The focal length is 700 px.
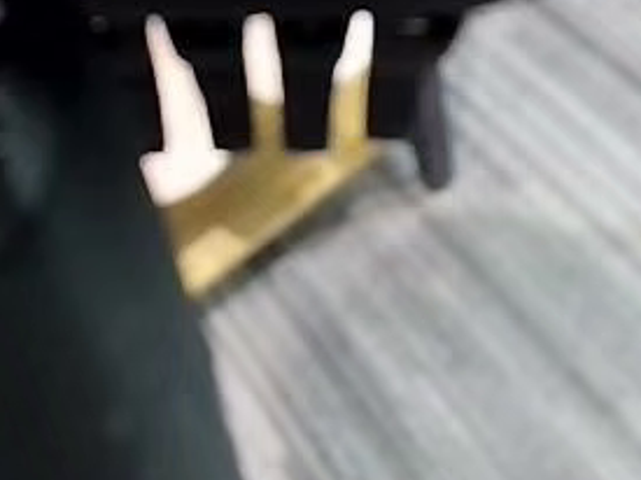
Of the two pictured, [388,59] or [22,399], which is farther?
[388,59]

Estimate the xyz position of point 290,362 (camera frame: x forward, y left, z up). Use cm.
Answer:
(61.4, 2.5, -10.2)

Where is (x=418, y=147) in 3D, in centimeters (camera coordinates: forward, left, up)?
(55.0, -7.8, 7.4)

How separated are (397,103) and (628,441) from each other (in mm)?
495

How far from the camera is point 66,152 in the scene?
0.209ft

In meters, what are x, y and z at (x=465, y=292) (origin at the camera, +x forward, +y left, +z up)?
(0.589, -0.119, -0.041)

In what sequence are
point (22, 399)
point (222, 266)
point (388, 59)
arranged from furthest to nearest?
1. point (222, 266)
2. point (388, 59)
3. point (22, 399)

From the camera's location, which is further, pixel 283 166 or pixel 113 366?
pixel 283 166

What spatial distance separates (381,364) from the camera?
1.946 feet

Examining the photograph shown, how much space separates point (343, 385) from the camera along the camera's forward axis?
0.60 metres

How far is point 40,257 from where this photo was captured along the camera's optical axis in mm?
64

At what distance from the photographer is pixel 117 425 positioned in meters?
0.08

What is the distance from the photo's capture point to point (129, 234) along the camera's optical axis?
73 millimetres

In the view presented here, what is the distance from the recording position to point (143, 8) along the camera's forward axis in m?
0.07

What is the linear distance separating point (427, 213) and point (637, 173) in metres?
0.17

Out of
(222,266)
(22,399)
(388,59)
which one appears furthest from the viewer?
(222,266)

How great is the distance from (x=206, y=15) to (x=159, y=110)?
0.093ft

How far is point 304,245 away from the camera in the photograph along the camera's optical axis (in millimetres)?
636

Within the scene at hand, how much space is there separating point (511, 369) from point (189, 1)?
0.54 m

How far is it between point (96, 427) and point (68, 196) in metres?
0.03

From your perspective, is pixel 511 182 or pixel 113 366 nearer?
pixel 113 366

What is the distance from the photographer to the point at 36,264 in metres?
0.06
